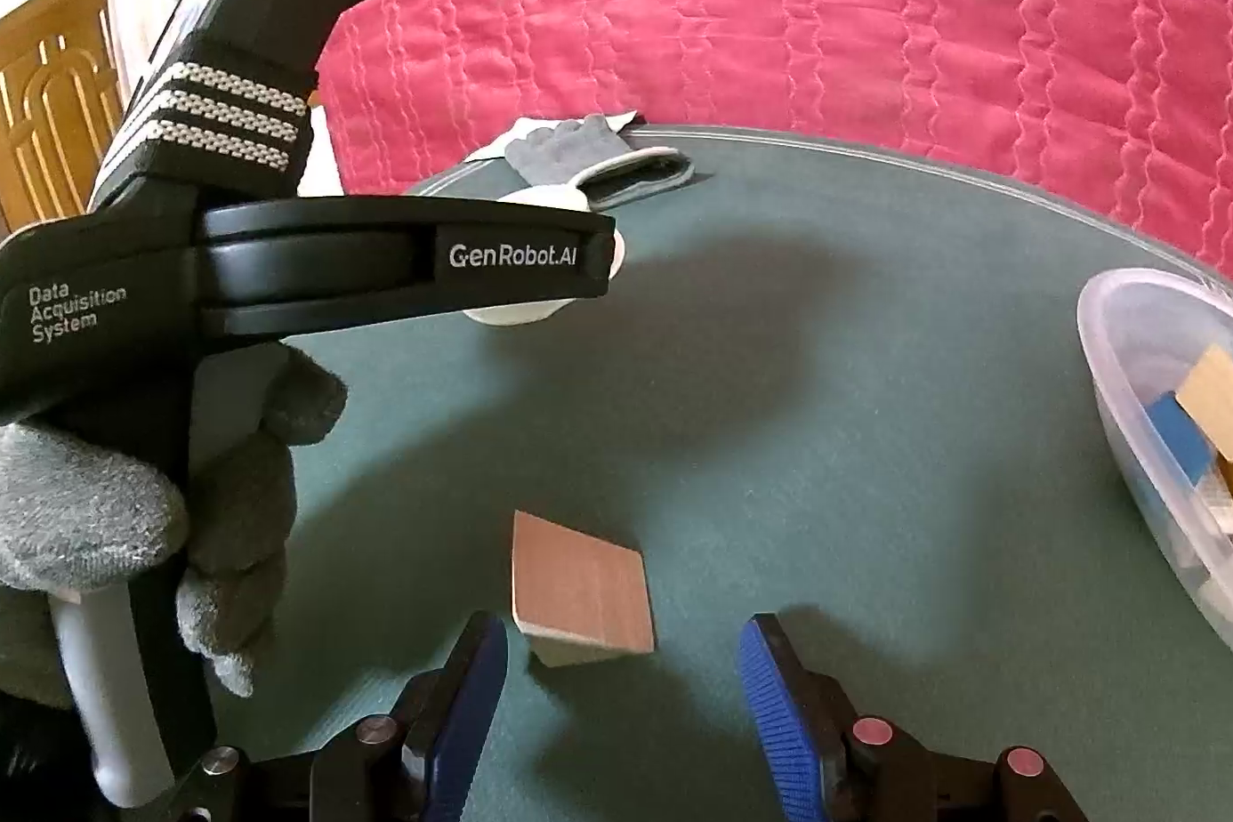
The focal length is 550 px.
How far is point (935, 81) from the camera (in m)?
0.292
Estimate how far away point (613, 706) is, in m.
0.118
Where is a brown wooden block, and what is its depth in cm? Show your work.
Pixel: (579, 582)
Edge pixels: (571, 529), (588, 662)
Apparent size = sqrt((588 - 571)^2 + (662 - 529)^2) = 134 px
Actual size ≈ 3.2 cm
Distance = focal length * actual size / apparent size = 550 * 3.2 / 134 = 13.1 cm
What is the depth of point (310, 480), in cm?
18.4
